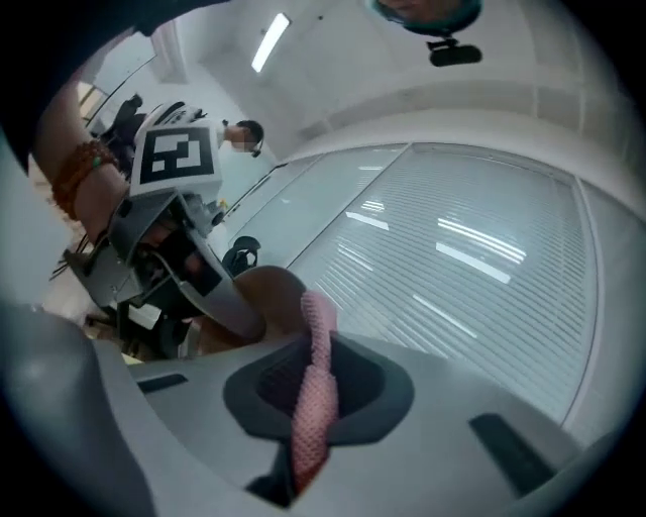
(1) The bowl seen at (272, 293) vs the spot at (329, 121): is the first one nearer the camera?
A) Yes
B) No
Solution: A) Yes
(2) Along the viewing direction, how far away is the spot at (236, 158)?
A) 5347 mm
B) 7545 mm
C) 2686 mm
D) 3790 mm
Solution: C) 2686 mm
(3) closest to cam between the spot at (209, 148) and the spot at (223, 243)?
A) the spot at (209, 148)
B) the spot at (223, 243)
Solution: A) the spot at (209, 148)
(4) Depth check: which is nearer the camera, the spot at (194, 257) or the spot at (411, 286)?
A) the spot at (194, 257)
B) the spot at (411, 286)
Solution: A) the spot at (194, 257)
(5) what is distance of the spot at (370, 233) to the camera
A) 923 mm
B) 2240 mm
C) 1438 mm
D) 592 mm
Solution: D) 592 mm
